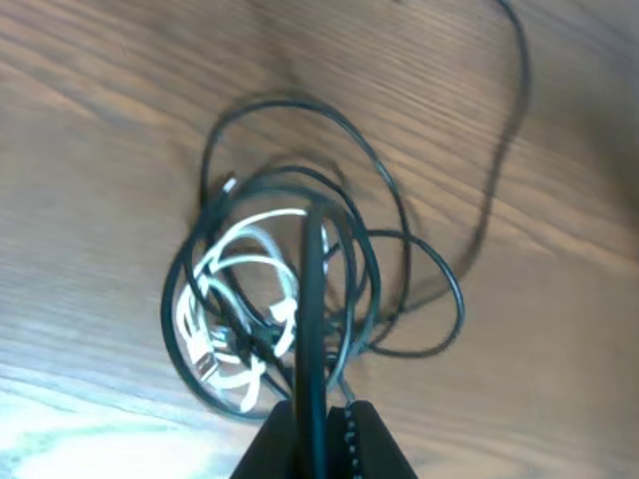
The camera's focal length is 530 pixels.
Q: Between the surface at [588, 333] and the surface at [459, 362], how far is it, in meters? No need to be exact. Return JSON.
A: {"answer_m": 0.14}
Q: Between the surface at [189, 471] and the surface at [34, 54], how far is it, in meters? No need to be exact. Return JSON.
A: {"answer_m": 0.28}
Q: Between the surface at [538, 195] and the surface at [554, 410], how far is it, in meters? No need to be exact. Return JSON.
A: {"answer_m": 0.18}
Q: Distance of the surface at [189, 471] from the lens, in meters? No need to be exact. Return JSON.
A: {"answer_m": 0.34}
